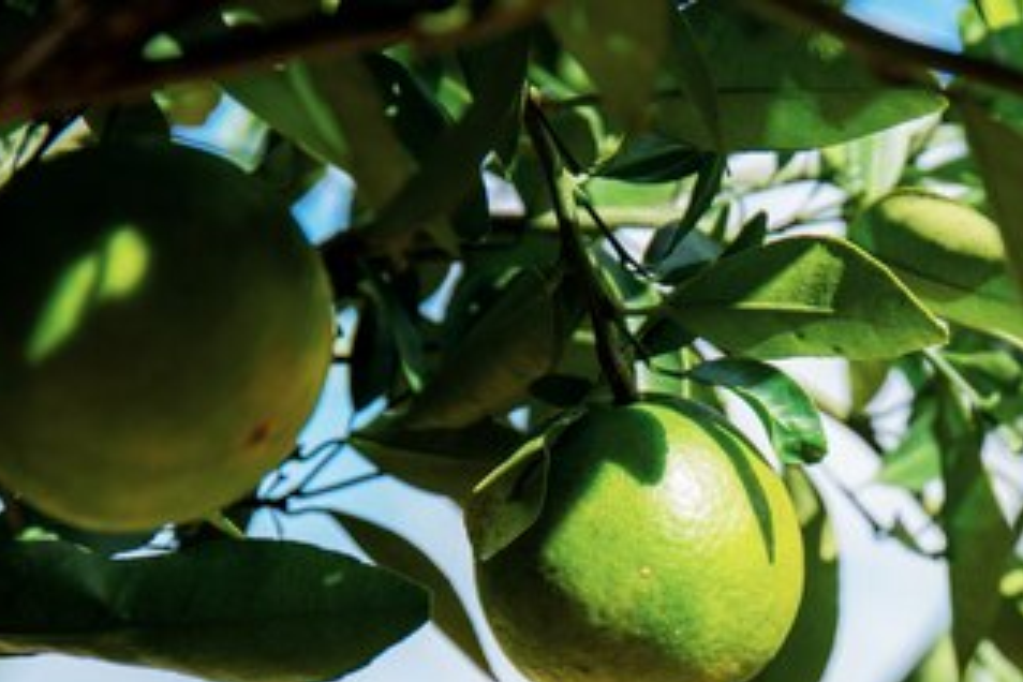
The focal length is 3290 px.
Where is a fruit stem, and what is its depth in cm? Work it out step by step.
Location: (583, 265)
Edges: (529, 98), (632, 403)
Size in the image = sqrt((632 - 529)^2 + (403 - 98)^2) = 322 px
True size: about 6.7 cm
Distance = focal length * true size / size in the image = 3290 * 6.7 / 322 = 68.5 cm
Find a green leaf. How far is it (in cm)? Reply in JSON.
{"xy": [175, 609], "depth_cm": 64.8}
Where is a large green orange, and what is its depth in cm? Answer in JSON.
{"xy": [133, 336], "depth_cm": 55.8}
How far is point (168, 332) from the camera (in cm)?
56.0
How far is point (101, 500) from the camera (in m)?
0.567
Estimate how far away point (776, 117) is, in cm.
66.9
